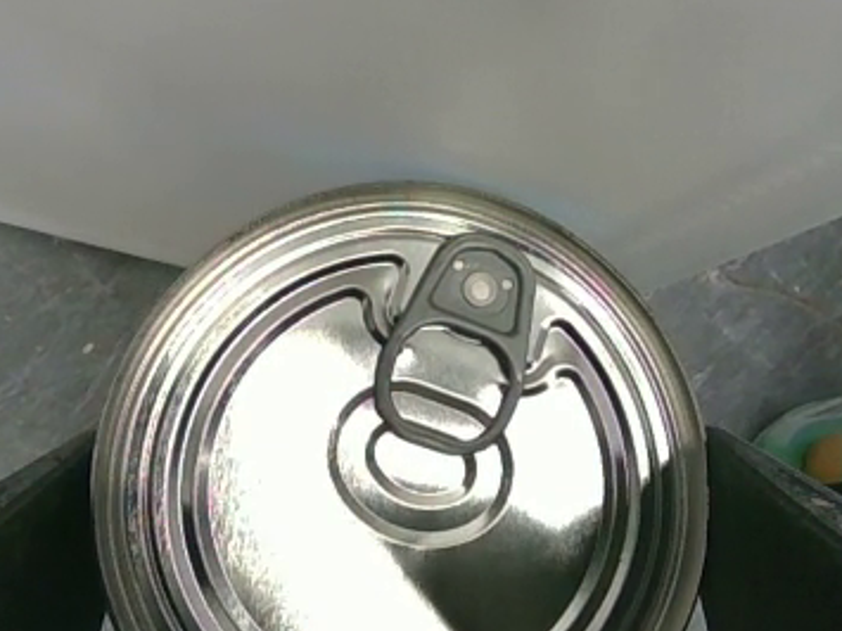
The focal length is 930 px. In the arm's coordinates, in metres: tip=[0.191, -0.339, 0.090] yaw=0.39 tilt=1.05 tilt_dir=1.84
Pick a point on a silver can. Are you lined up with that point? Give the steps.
Silver can: pixel (399, 470)
Going straight down, the gripper lands at: (403, 452)
Gap right in the image: about -0.006 m
Gap up in the image: about -0.003 m
Image right, in the arm's axes = (cos(yaw), sin(yaw)) = (cos(0.39), sin(0.39)) = (0.925, 0.380)
Image up, in the arm's axes = (-sin(yaw), cos(yaw)) = (-0.380, 0.925)
Move = gap right * image right + gap up * image up = -0.006 * (0.925, 0.380) + (-0.003) * (-0.380, 0.925) = (-0.004, -0.005) m
Goal = tip + move = (0.191, -0.339) + (-0.004, -0.005) = (0.187, -0.344) m
Distance to move = sqrt((-0.004)^2 + (-0.005)^2) = 0.006 m
Lined up (within 0.02 m)? 0.006 < 0.02, so yes
